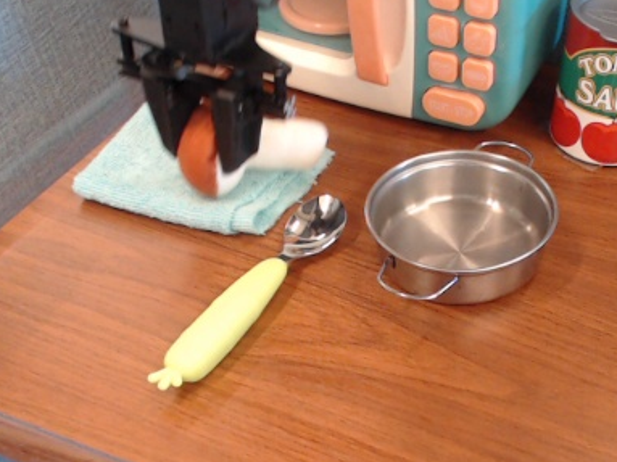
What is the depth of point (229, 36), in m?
0.492
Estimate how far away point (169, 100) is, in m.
0.515
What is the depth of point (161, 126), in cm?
52.2
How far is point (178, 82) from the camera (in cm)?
51.0
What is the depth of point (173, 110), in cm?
52.0
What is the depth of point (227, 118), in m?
0.497
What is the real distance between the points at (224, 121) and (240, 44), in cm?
3.9
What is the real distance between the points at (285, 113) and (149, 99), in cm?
7.7
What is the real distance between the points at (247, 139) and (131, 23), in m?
0.082
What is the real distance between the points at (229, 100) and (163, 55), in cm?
4.9
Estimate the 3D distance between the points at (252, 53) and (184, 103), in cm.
6.1
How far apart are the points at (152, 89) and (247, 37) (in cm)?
5.7
